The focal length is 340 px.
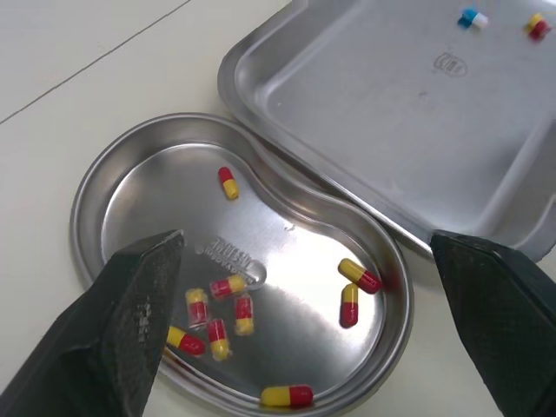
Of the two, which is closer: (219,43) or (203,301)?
(203,301)

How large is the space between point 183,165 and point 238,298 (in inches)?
3.28

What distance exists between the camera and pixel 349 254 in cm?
17.9

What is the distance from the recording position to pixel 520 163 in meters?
0.211

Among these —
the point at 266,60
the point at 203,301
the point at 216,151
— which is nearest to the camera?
the point at 203,301

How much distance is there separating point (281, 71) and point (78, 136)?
0.460ft

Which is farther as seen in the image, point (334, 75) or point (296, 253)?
point (334, 75)

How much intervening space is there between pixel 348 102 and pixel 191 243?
0.138 meters

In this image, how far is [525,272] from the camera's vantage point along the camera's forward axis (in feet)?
0.220

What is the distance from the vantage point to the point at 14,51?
0.245 metres

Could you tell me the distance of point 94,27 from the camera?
0.258m

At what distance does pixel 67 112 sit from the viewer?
0.728ft

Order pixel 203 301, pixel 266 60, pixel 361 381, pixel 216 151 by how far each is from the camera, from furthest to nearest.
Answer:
pixel 266 60
pixel 216 151
pixel 203 301
pixel 361 381

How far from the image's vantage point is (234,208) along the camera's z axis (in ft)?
0.632

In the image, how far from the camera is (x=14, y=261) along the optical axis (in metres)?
0.175

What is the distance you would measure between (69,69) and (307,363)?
24.7 cm

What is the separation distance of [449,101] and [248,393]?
22.0 cm

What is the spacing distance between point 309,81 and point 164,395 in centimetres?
20.6

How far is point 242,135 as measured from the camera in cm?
19.2

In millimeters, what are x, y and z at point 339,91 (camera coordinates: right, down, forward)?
(42, -81, 235)

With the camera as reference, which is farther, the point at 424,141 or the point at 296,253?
the point at 424,141

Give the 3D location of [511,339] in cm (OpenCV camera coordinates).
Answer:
(4.6, 2.6, 6.7)

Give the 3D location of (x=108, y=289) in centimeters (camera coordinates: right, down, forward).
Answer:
(-3.2, 1.5, 6.4)
